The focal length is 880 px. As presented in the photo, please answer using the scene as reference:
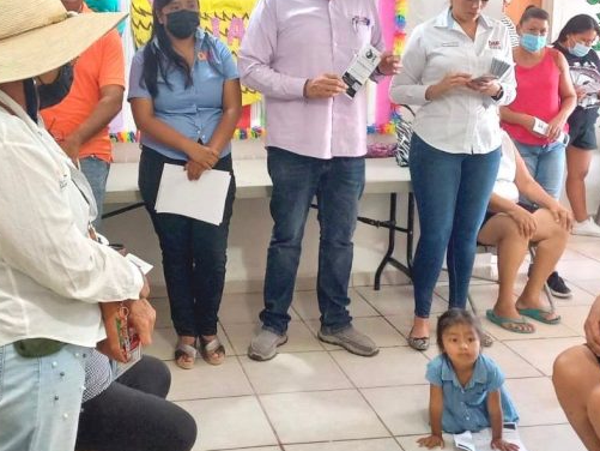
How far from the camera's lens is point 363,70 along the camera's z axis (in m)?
3.54

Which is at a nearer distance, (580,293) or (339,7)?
(339,7)

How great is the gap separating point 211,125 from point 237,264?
132cm

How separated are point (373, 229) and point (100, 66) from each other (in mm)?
2016

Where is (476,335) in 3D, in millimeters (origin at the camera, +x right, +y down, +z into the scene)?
(581, 364, 2941)

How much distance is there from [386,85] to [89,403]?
3191mm

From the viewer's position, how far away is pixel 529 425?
318 cm

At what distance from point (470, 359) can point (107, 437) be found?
1399 millimetres

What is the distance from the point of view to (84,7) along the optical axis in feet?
11.9

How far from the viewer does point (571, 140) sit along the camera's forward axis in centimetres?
631

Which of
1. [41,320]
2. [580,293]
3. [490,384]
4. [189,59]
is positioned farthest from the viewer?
[580,293]

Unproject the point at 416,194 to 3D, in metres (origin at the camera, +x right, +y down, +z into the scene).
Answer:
(0.50, -0.13, 3.89)

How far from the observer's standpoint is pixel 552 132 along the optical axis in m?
4.82

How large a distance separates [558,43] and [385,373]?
3276 millimetres

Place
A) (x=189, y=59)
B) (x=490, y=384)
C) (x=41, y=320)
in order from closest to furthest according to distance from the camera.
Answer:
(x=41, y=320), (x=490, y=384), (x=189, y=59)

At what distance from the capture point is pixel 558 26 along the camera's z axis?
660 cm

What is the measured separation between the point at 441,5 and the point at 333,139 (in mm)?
1474

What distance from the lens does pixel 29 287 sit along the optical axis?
1685mm

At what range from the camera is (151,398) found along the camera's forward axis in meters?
2.08

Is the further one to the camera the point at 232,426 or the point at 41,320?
the point at 232,426

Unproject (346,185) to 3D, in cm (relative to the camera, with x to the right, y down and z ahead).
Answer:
(20, -17, 374)

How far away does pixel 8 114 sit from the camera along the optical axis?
5.40 feet

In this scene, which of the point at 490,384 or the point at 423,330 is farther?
the point at 423,330
